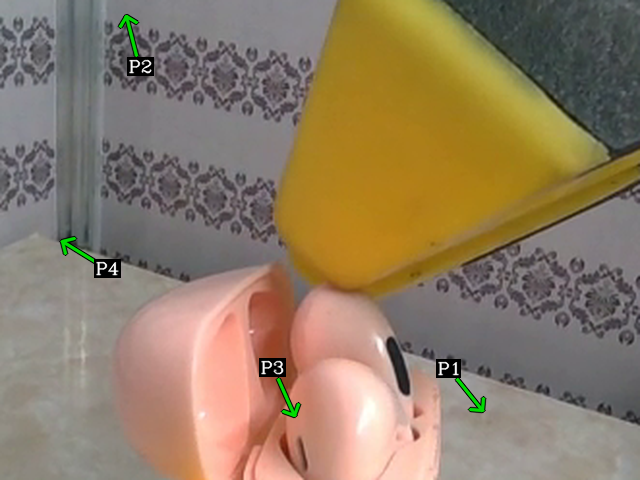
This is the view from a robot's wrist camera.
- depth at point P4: 91.3 centimeters
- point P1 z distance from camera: 62.8 centimeters
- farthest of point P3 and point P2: point P2
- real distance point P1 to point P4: 54.6 centimeters
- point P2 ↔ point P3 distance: 82.3 centimeters
